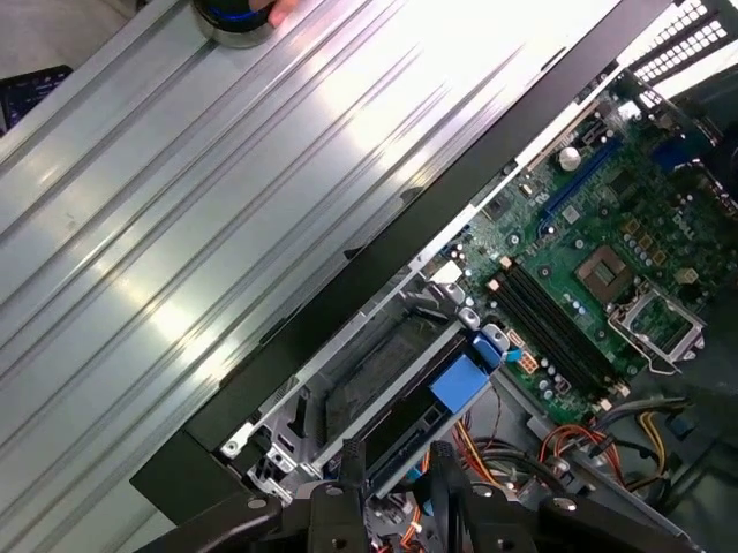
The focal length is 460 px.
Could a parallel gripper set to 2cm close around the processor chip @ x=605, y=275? No
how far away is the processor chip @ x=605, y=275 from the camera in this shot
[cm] In this image, the depth of the processor chip @ x=605, y=275 is roughly 39.2cm.
